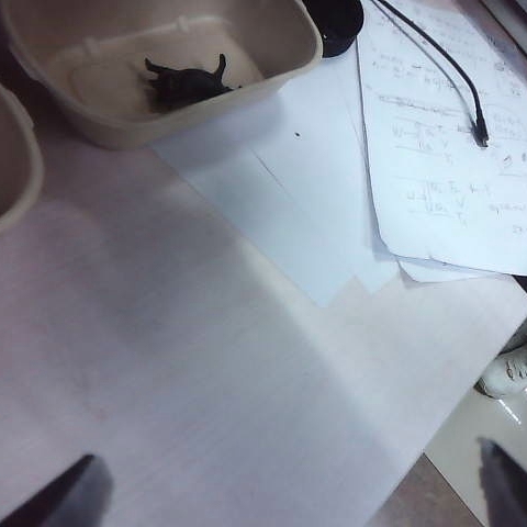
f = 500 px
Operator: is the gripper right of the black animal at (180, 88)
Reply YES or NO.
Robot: YES
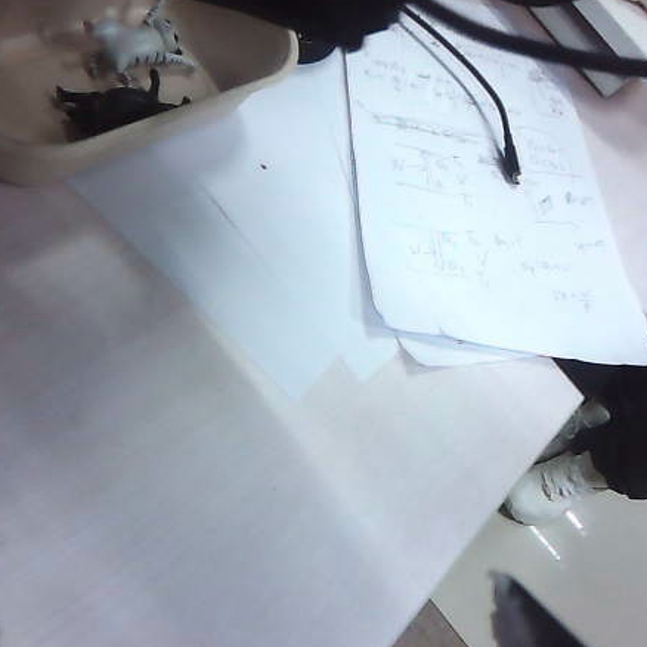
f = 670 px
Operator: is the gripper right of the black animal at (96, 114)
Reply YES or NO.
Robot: YES
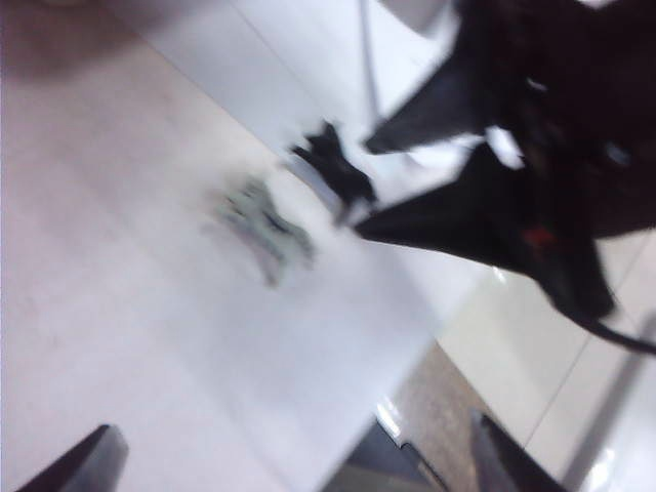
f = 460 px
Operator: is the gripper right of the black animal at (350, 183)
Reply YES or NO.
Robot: NO
